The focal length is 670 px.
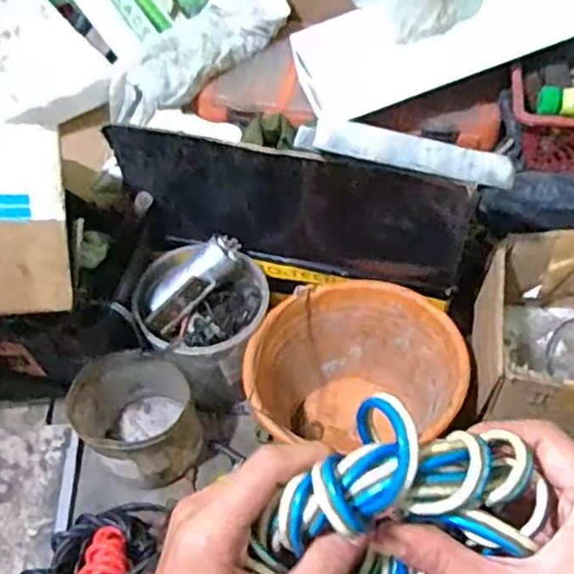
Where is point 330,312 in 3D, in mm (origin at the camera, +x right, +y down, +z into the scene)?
(57, 36, 875)

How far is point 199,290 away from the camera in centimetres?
85.2

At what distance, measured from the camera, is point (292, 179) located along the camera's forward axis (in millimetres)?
881

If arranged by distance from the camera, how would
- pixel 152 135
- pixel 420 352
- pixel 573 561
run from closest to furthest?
1. pixel 573 561
2. pixel 152 135
3. pixel 420 352

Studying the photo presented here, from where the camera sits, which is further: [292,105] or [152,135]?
[292,105]

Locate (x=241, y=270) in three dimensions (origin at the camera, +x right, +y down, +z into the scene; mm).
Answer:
(-59, -18, 872)

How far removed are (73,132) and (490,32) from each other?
0.540 m

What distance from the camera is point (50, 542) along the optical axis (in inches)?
31.79

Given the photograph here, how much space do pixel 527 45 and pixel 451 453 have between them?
69.6 centimetres

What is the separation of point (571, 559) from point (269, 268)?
659 millimetres

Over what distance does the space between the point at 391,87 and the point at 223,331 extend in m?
0.356

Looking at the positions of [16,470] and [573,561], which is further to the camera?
[16,470]

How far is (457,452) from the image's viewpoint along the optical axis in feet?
0.866

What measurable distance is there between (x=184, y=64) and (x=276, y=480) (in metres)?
0.738

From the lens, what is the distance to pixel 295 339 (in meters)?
0.873

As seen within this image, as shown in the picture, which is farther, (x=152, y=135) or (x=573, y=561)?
(x=152, y=135)

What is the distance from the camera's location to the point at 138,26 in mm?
946

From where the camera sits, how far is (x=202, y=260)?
0.853 m

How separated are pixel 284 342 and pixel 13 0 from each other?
0.601 metres

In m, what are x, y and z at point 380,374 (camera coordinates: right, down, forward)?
(0.128, 0.123, 0.912)

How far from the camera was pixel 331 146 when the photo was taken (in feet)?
2.202

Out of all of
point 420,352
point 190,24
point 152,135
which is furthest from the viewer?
point 190,24

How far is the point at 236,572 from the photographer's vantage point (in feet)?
0.860
